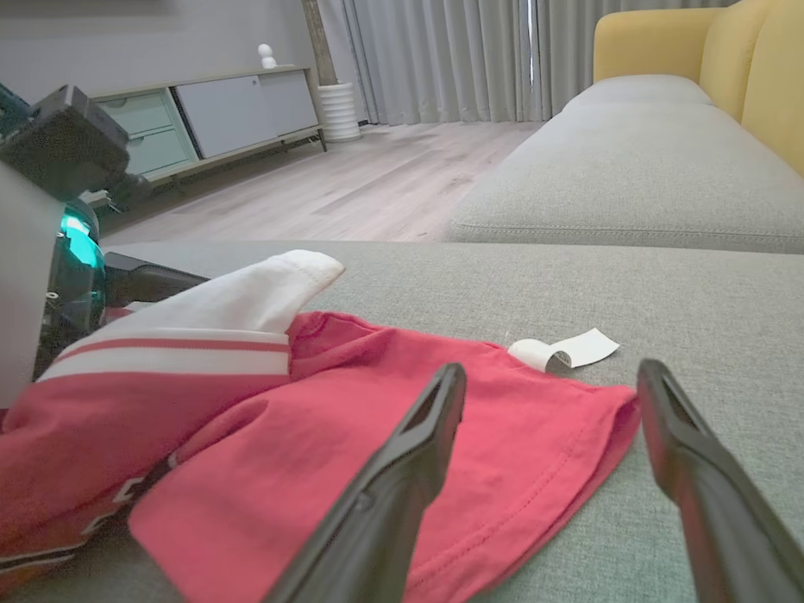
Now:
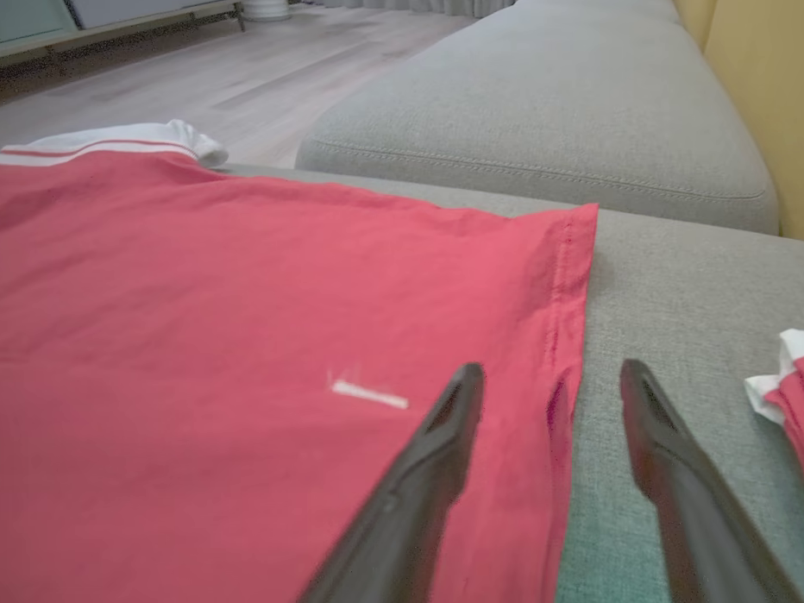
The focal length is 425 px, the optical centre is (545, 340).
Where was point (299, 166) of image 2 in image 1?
[447, 245]
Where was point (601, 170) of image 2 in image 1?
[699, 225]
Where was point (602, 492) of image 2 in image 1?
out of view
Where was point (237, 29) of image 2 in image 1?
[320, 150]
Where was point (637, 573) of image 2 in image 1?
out of view
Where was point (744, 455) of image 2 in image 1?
out of view
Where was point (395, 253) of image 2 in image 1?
[600, 283]
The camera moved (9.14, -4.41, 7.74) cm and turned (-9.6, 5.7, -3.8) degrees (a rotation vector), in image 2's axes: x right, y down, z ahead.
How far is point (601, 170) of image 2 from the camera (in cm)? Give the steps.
Same point in image 1: (699, 225)
Lens distortion: small
With the camera's turn undone = (699, 225) rotated by (9.6, -5.7, 3.8) degrees = (670, 159)
Disparity in x = 670 − 601 = 69 px
Pixels from centre = 670 − 545 = 125 px
Depth = (focal length × move right − pixels from centre × move ahead) / disparity = (425 × 9.14 − 125 × 7.74) / 69 = (3884.5 − 967.5) / 69 = 2917 / 69 = 42.3 cm
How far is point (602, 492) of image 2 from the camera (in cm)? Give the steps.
Same point in image 1: out of view, so can't triangulate
Depth by eye ≈ 13.7 cm
